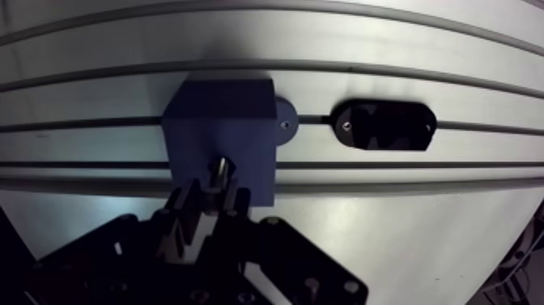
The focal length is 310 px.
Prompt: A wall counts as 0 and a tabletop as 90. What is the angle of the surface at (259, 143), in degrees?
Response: 89

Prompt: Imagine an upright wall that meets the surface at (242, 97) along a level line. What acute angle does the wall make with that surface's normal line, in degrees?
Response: 87

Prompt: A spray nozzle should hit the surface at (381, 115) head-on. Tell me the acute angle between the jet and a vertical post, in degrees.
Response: 56

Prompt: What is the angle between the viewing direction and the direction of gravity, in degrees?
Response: 32

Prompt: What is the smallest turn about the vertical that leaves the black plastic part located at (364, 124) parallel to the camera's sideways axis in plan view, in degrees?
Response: 13

